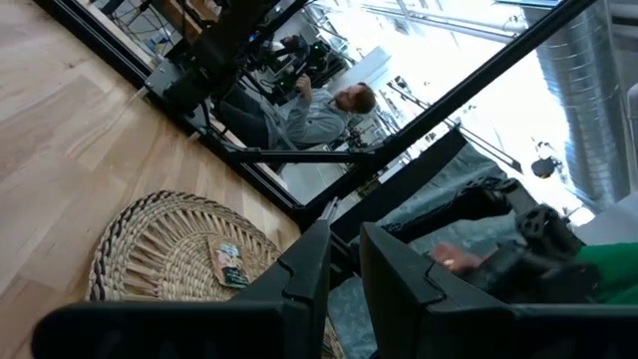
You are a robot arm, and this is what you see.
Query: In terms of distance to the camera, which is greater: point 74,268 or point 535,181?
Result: point 535,181
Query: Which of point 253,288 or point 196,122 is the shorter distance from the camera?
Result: point 253,288
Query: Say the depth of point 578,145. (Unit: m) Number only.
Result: 2.79
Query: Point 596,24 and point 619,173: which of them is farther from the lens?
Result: point 619,173
